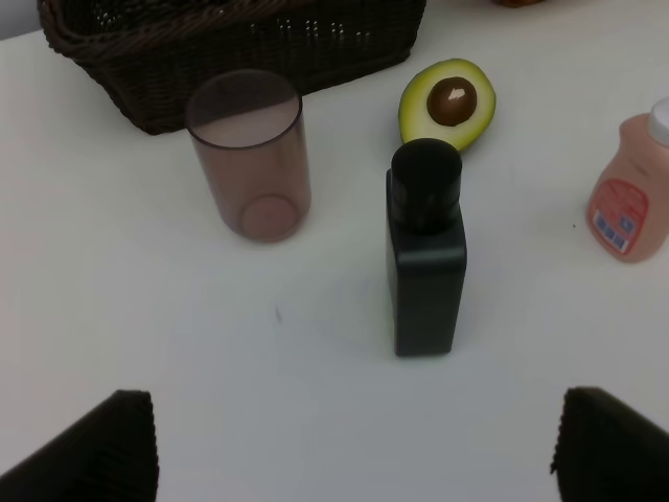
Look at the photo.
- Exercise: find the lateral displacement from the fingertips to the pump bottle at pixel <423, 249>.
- Right: 3.5 cm
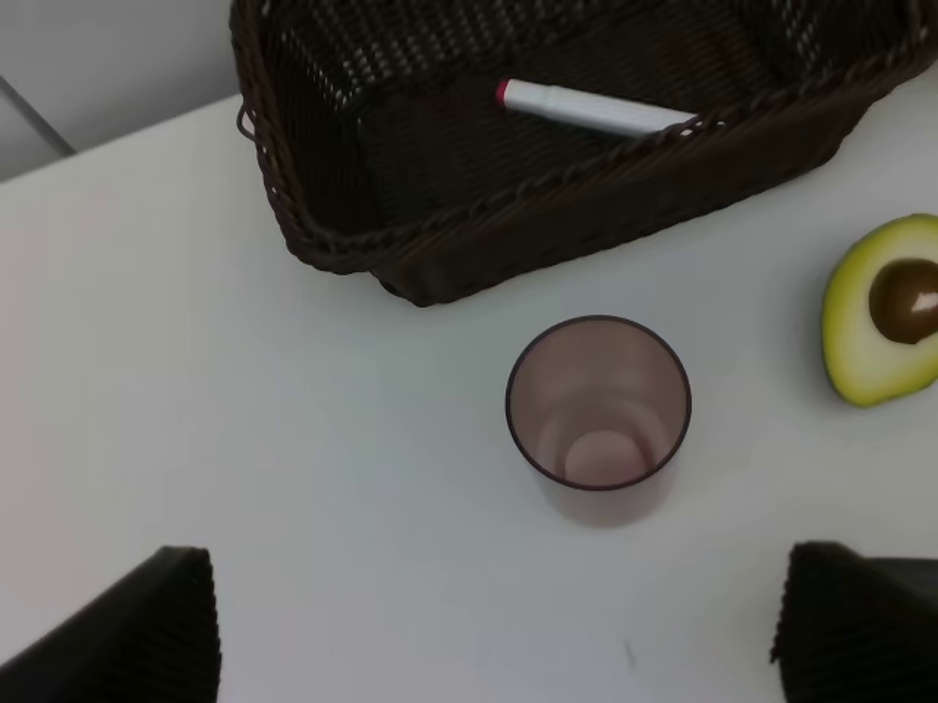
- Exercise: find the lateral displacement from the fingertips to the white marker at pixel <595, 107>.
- Right: 6.1 cm
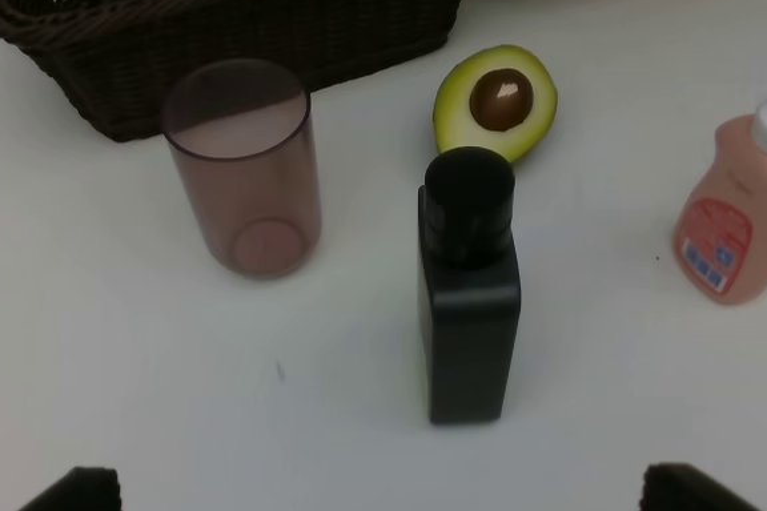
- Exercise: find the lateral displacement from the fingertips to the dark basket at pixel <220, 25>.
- Left: 7.7 cm
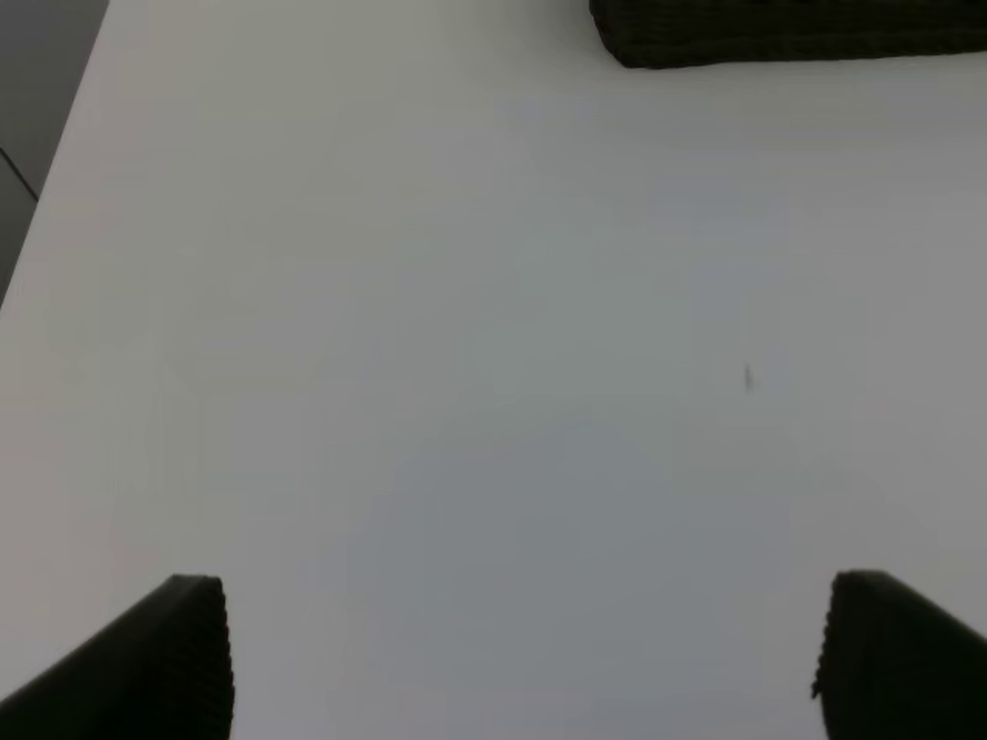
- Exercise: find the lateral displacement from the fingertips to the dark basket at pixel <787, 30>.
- Right: 13.6 cm
